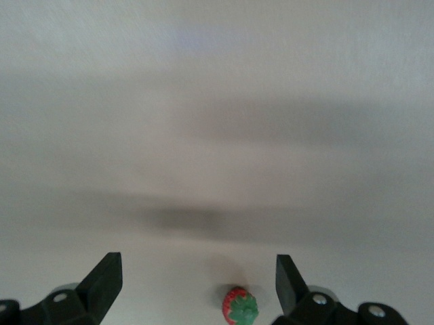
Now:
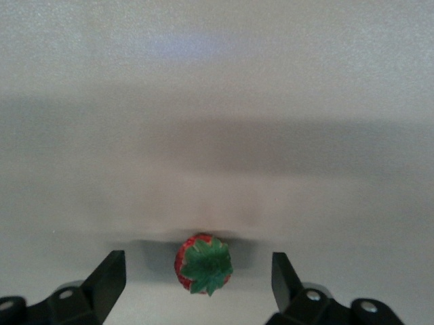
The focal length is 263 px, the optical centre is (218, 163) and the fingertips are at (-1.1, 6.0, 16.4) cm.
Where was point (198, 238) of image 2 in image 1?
[237, 294]
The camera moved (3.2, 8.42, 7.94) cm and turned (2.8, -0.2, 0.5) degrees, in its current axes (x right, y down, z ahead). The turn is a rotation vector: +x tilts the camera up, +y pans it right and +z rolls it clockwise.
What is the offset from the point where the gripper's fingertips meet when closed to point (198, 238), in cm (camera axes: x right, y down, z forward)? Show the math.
In image 1: (237, 294)
Lens distortion: small
With the camera's turn undone = (237, 294) rotated by (-2.8, 0.2, -0.5) degrees = (240, 310)
Shift in y = 310 - 238 = 72 px
Pixels from centre = 310 - 163 = 147 px
Depth = (focal length · move down - pixels from centre · move ahead) / shift = (263 · 8.42 - 147 · 7.94) / 72 = (2214.46 - 1167.18) / 72 = 1047.28 / 72 = 14.5 cm
Right of the camera = (x - centre x) · depth / focal length = (198 - 218) · 14.5 / 263 = -1.1 cm
Down from the camera = (y - centre y) · depth / focal length = (238 - 163) · 14.5 / 263 = 4.1 cm
From the fingertips = (right, down, depth) - fingertips = (-1.1, 4.1, 14.5) - (-1.1, 6.0, 16.4) = (0.0, -1.9, -1.9) cm
Between the fingers? no
